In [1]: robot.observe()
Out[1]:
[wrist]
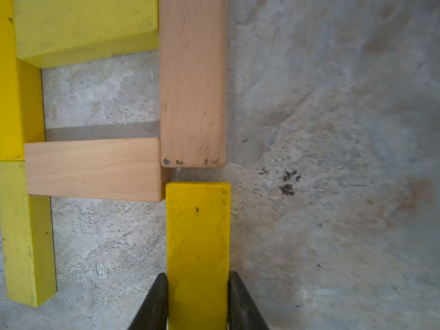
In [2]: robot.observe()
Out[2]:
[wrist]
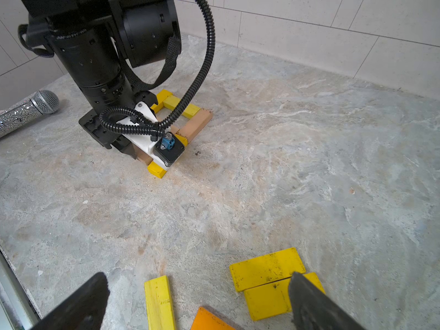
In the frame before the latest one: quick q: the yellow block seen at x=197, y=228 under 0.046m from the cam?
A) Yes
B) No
B) No
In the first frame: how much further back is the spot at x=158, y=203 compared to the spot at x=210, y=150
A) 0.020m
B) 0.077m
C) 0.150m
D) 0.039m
A) 0.020m
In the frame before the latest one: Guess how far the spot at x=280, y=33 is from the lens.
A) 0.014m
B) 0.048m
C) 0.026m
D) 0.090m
D) 0.090m
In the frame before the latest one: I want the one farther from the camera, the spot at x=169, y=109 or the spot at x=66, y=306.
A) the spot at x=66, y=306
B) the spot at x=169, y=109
A) the spot at x=66, y=306
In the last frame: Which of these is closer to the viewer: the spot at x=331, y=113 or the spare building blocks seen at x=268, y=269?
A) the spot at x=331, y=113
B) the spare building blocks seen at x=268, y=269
B) the spare building blocks seen at x=268, y=269
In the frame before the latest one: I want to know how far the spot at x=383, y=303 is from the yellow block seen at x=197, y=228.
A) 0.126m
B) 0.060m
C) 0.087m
C) 0.087m
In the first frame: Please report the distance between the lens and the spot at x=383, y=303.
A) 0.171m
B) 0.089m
B) 0.089m
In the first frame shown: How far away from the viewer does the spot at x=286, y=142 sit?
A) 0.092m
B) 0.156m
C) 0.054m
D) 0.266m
A) 0.092m
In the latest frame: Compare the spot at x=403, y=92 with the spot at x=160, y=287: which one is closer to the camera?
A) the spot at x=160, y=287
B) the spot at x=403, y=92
A) the spot at x=160, y=287
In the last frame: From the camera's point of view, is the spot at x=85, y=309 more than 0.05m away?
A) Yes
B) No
A) Yes
